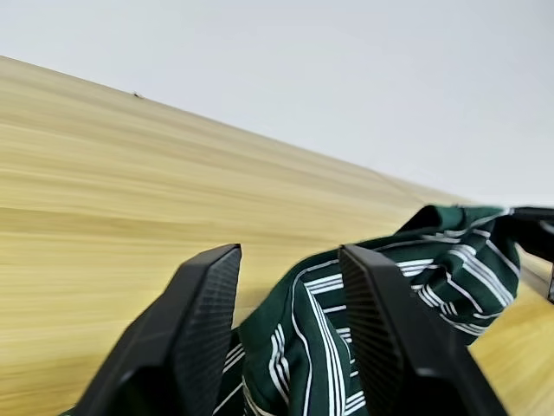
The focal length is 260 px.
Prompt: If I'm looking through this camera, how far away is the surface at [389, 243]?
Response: 6.8 in

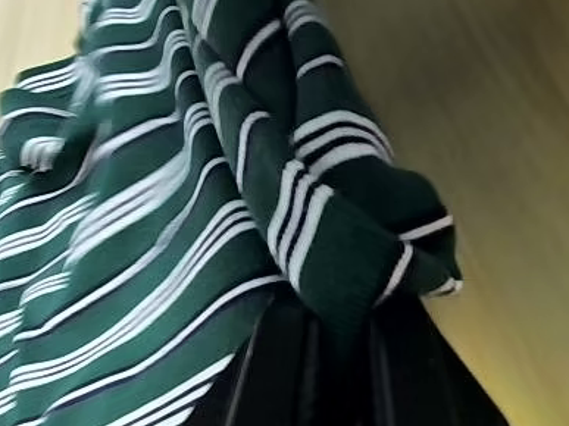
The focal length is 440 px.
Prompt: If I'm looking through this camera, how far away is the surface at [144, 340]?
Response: 5.5 in

